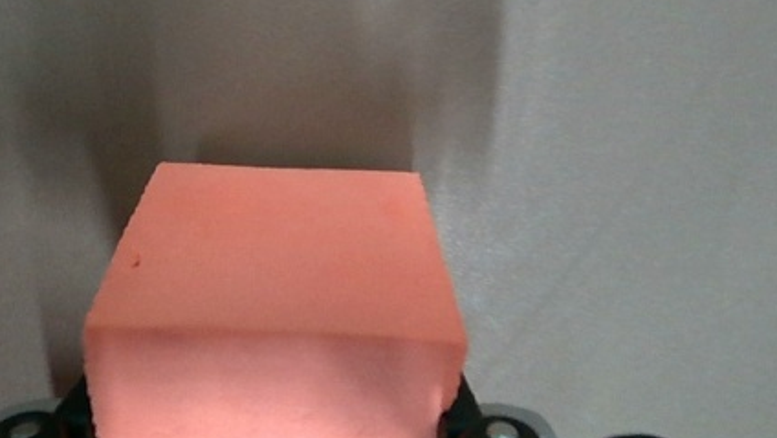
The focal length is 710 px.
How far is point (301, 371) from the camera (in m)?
0.11
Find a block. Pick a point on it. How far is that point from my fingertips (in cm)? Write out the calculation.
Where the fingertips would meet: pixel (280, 388), depth ≈ 16.4 cm
Block: pixel (275, 332), depth ≈ 11.0 cm
Forward = object depth - fingertip depth = 11.0 - 16.4 = -5.4 cm
Right of the fingertips ≈ 0.3 cm
Down from the fingertips ≈ -2.9 cm
Total distance = sqrt(forward^2 + right^2 + down^2) = sqrt((-5.4)^2 + 0.3^2 + (-2.9)^2) = 6.1 cm
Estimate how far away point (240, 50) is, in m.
0.16
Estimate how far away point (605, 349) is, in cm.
18.9
